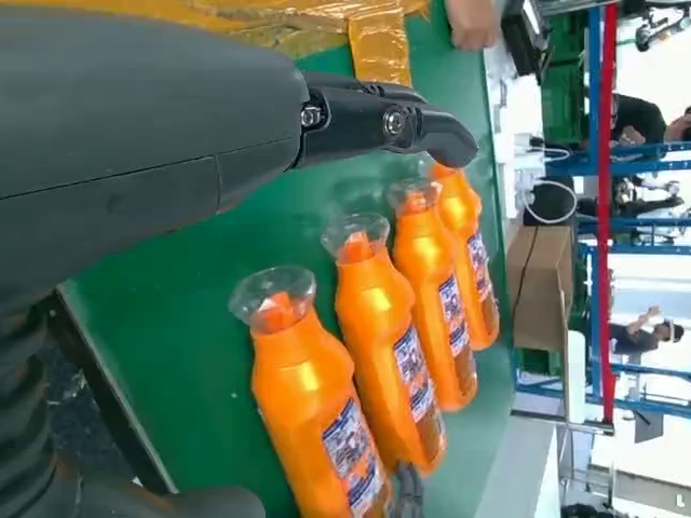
Prompt: between pixel (666, 125) and pixel (235, 280) which is further from camera
Response: Pixel (666, 125)

Prompt: dist pixel (666, 125) to pixel (298, 332)? Round it.
Response: 322 cm

Prompt: How far from the camera would you say pixel (276, 341) is? Round it.
Response: 35 cm

Prompt: Depth to pixel (282, 417), please. Round it.
Response: 35 cm

Prompt: So how far away from us is pixel (323, 413) in this picture? Round it.
Response: 35 cm

